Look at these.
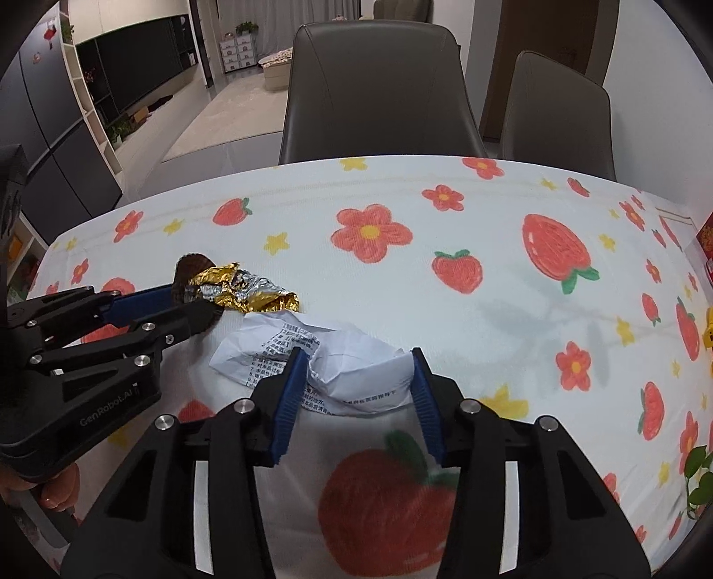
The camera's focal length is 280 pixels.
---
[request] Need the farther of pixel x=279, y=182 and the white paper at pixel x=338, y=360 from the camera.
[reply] pixel x=279, y=182
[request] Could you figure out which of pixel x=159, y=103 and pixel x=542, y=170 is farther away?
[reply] pixel x=159, y=103
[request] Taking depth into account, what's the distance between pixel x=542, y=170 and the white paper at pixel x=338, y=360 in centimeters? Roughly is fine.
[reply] 31
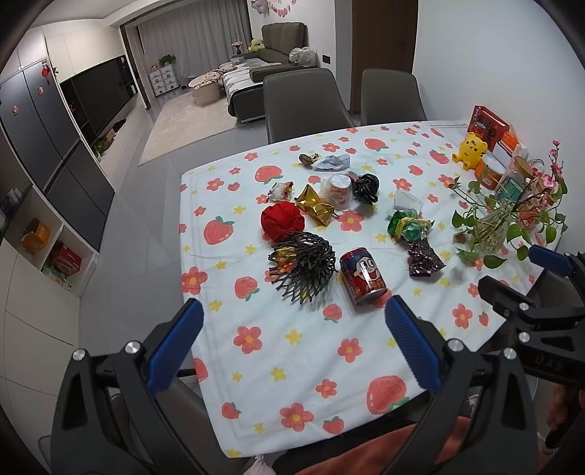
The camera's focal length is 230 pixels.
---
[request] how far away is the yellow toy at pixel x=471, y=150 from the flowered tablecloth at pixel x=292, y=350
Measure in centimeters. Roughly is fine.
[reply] 83
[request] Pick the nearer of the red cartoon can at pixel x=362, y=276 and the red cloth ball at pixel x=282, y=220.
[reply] red cartoon can
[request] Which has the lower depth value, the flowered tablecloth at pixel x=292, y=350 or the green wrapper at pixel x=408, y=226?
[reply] flowered tablecloth
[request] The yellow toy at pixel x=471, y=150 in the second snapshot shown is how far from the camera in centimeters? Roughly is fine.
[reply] 56
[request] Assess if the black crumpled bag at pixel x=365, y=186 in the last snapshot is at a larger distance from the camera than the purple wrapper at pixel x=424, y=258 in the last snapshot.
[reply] Yep
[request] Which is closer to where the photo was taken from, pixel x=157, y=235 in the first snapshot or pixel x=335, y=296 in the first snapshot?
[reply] pixel x=335, y=296 in the first snapshot
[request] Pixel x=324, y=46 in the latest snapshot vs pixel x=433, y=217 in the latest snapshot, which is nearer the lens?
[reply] pixel x=433, y=217 in the latest snapshot
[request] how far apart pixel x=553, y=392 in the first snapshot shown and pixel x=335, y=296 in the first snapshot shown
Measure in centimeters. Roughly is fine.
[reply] 15
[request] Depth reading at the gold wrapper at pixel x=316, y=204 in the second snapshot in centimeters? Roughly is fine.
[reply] 50
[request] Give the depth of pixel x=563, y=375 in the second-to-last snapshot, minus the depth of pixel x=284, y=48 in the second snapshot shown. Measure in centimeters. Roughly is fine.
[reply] -215
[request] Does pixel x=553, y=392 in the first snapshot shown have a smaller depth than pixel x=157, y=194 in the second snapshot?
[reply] Yep
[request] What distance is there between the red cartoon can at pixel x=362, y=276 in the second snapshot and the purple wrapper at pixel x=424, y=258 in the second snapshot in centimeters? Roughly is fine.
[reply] 15
